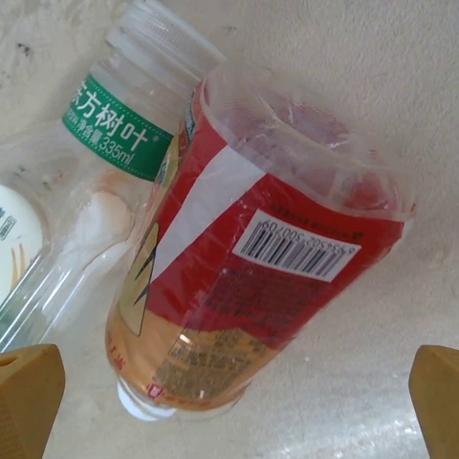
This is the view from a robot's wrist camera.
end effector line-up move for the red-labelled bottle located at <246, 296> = Right by 2 mm, then up by 20 mm
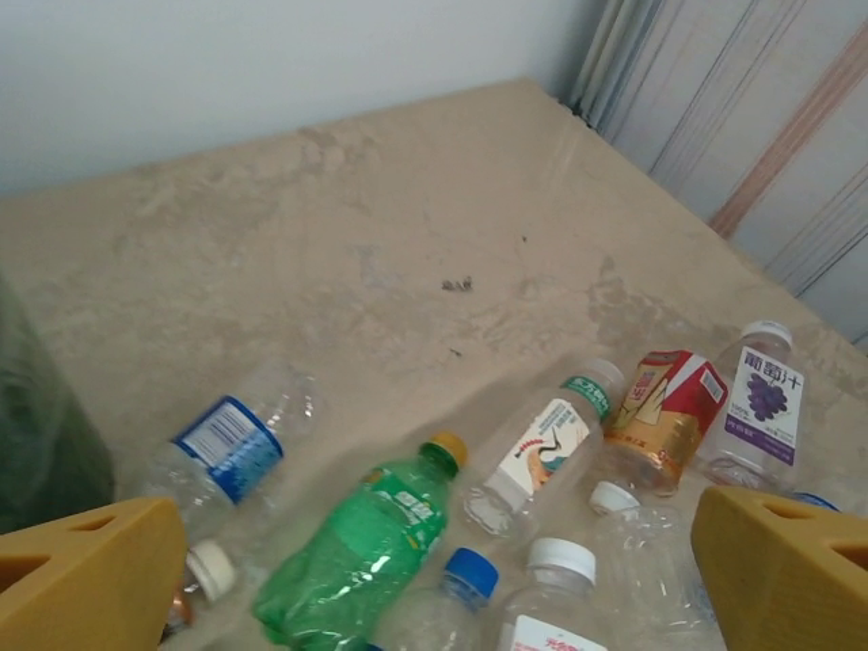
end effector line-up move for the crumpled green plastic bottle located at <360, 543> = Left by 39 mm, then down by 161 mm
